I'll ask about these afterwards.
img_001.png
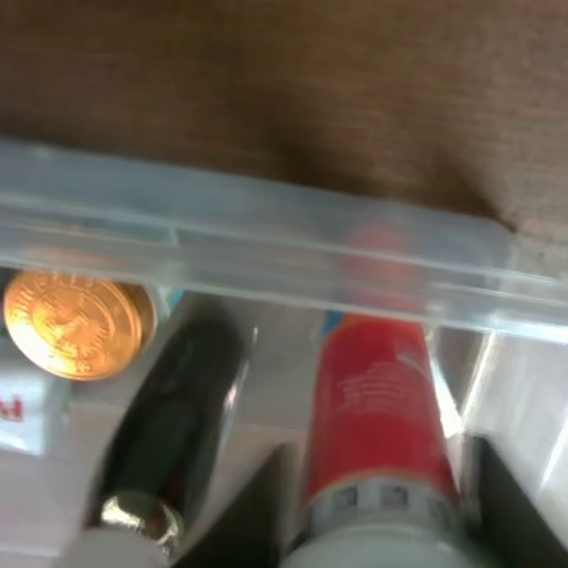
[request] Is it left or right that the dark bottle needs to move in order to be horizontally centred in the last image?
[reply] right
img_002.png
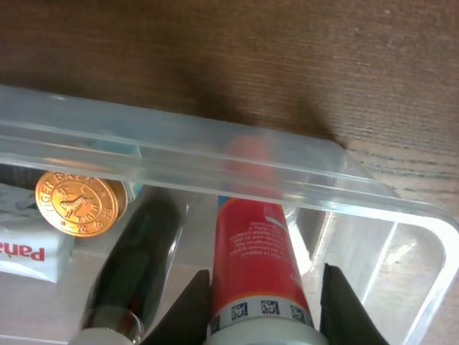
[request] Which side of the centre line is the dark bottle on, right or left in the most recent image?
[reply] left
